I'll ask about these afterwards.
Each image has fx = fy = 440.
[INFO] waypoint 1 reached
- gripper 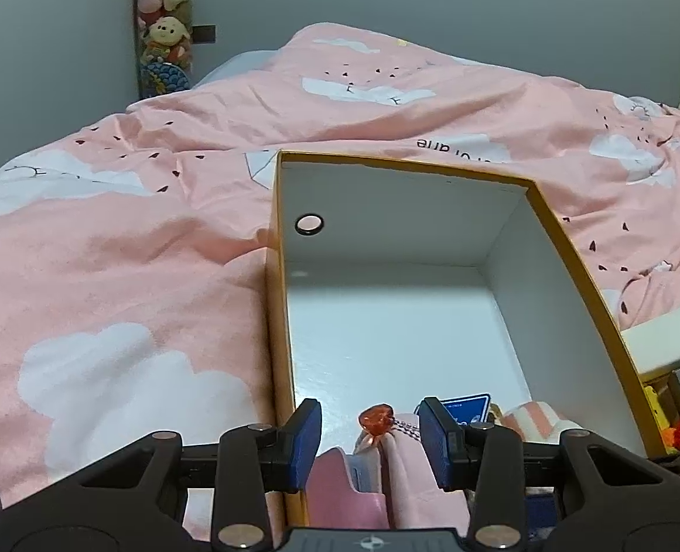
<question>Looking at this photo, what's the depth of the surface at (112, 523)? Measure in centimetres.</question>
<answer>5.7 cm</answer>
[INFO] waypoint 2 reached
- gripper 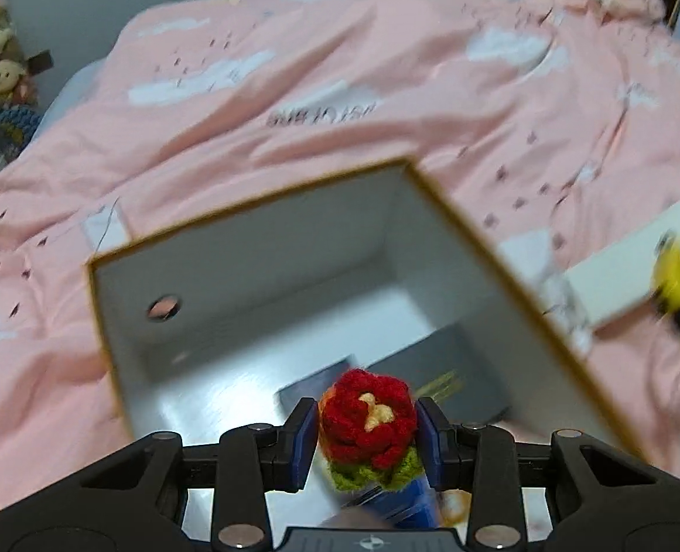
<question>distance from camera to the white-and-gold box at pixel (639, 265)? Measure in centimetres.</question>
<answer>32.1 cm</answer>
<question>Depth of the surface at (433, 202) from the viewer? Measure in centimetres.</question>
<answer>27.4 cm</answer>
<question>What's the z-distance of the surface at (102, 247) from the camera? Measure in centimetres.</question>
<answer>35.9 cm</answer>
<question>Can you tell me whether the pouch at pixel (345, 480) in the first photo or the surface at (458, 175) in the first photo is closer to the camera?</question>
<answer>the pouch at pixel (345, 480) in the first photo</answer>
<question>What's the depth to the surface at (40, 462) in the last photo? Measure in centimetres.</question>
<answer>20.4 cm</answer>
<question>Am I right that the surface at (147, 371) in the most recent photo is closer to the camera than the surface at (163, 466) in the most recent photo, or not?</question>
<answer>no</answer>
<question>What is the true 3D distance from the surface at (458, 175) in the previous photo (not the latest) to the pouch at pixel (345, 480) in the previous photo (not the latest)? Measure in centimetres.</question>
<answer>24.2 cm</answer>
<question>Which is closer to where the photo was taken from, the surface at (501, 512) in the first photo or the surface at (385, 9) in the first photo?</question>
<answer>the surface at (501, 512) in the first photo</answer>
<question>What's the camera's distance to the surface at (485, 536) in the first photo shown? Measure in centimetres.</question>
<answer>5.6 cm</answer>
